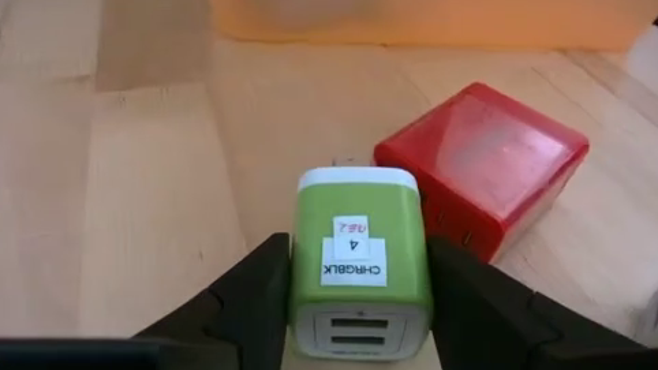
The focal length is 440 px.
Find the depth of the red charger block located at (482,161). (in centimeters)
13 cm
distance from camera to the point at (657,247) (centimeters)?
15 cm
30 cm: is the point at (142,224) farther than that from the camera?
no
